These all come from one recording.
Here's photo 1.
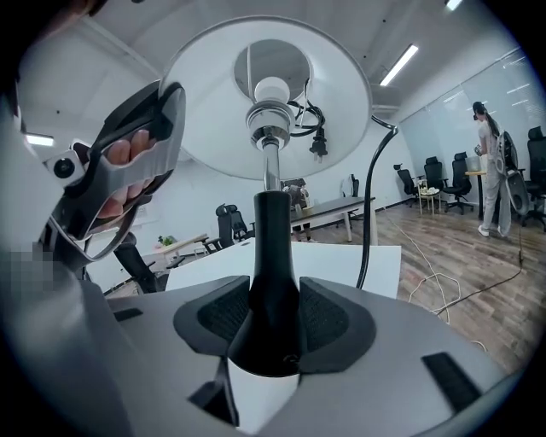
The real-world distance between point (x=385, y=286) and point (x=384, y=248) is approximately 0.18 m.
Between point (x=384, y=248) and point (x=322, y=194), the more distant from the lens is point (x=322, y=194).
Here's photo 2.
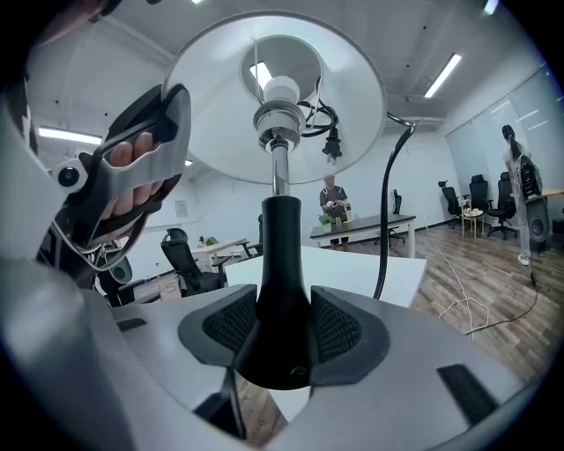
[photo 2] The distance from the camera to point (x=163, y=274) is 3.21 m.
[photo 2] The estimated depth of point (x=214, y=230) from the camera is 4.50 m.
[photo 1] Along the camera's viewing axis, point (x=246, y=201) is 3.39 m out.
